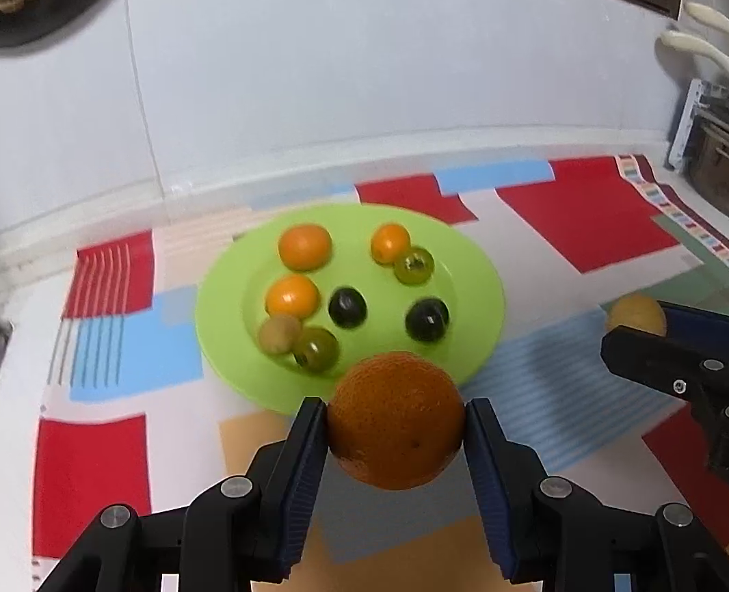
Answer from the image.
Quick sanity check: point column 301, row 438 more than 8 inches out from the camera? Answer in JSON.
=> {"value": false}
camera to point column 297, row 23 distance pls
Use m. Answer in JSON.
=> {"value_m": 0.304}
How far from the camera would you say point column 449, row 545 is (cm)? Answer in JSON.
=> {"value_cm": 17.8}
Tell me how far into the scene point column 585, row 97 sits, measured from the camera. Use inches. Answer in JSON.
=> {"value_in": 17.1}
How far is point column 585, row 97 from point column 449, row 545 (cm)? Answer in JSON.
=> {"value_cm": 51.4}
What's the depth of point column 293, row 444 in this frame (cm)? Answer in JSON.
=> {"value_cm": 9.3}
